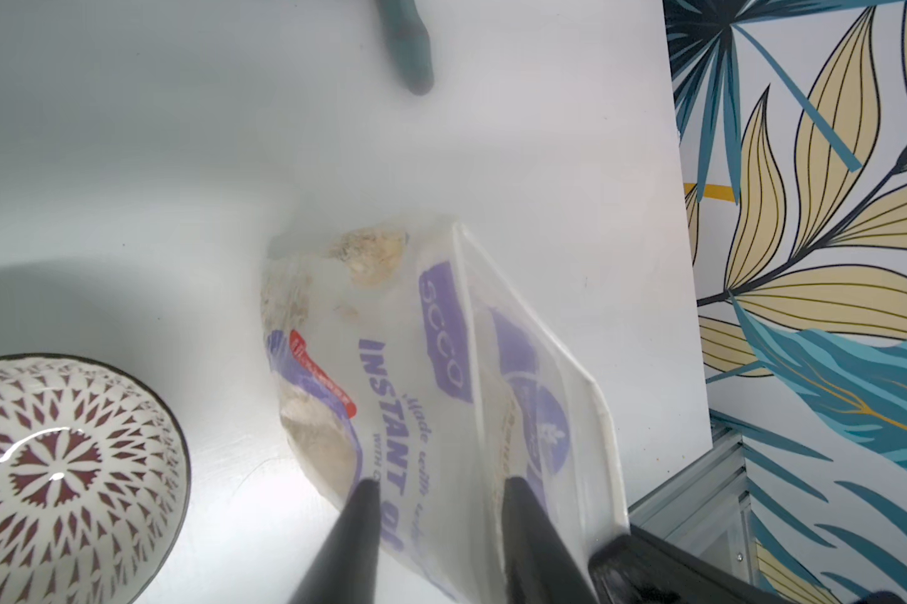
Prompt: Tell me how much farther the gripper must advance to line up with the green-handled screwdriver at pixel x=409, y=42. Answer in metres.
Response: 0.259 metres.

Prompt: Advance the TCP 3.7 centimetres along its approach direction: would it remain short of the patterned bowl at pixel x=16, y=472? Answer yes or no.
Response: Yes.

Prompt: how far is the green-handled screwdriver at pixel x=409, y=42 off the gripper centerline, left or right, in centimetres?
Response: Left by 2.0 centimetres.

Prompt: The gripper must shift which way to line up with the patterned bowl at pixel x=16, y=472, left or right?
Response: Left.

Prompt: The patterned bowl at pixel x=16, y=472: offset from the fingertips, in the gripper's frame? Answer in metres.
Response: Left by 0.196 metres / down by 0.083 metres / forward by 0.068 metres.

